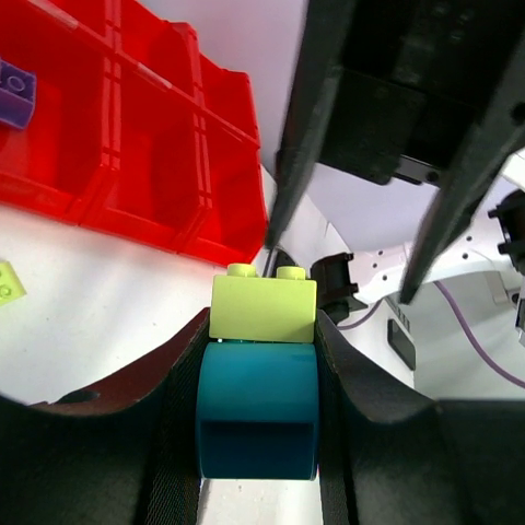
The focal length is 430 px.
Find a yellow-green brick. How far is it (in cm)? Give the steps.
Pixel: (254, 308)
Endpoints: (213, 301), (315, 306)
Size in pixels = √((315 - 213)² + (306 - 301)²) = 102 px
True size ≈ 2.9 cm
Depth = focal length · true size / size in pixels = 430 · 2.9 / 102 = 12.2 cm
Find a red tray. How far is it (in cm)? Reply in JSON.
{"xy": [137, 148], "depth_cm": 52.9}
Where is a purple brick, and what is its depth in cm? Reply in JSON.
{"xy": [9, 86], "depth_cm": 36.8}
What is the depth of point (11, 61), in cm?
41.2
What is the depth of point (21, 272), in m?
0.37
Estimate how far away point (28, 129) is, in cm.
41.5
